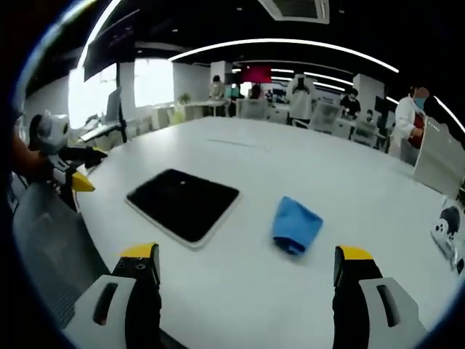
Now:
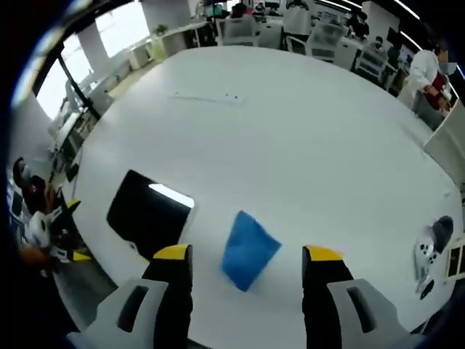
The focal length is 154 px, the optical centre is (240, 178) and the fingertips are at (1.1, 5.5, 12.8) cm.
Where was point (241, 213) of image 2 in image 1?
[285, 198]
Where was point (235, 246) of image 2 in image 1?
[284, 216]
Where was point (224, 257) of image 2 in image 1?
[273, 226]
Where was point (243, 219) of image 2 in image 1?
[287, 201]
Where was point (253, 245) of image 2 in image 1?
[300, 218]
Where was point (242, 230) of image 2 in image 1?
[288, 207]
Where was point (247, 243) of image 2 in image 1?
[294, 215]
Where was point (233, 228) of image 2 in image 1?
[279, 206]
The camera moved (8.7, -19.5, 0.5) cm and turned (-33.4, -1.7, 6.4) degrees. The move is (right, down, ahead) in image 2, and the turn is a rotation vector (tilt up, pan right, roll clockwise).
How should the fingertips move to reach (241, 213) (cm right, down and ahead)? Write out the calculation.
In image 1: (285, 198)
Lens distortion: small
Corrected for the turn = (285, 198) rotated by (33.4, 1.7, -6.4) degrees = (292, 96)
Parallax in y = 96 - 213 = -117 px
Pixels from centre = 96 - 178 = -82 px
Depth = (focal length × move down - pixels from centre × move ahead) / parallax = (154 × (-19.5) - (-82) × 0.5) / (-117) = (-3003 - (-41)) / (-117) = -2962 / (-117) = 25.3 cm
Right of the camera ≈ 0.1 cm
Down from the camera ≈ 5.9 cm
Offset = (right, down, depth) - fingertips = (0.1, 5.9, 25.3) - (1.1, 5.5, 12.8) = (-1.0, 0.4, 12.5) cm
Is that point where the fingertips would close? no
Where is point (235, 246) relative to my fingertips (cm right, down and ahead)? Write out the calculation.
In image 1: (284, 216)
Lens distortion: small
Corrected for the turn = (284, 216) rotated by (33.4, 1.7, -6.4) degrees = (290, 118)
Parallax in y = 118 - 246 = -128 px
Pixels from centre = 118 - 178 = -60 px
Depth = (focal length × move down - pixels from centre × move ahead) / parallax = (154 × (-19.5) - (-60) × 0.5) / (-128) = (-3003 - (-30)) / (-128) = -2973 / (-128) = 23.2 cm
Right of the camera ≈ -0.8 cm
Down from the camera ≈ 11.1 cm
Offset = (right, down, depth) - fingertips = (-0.8, 11.1, 23.2) - (1.1, 5.5, 12.8) = (-1.9, 5.6, 10.4) cm
Is that point where the fingertips would close? no
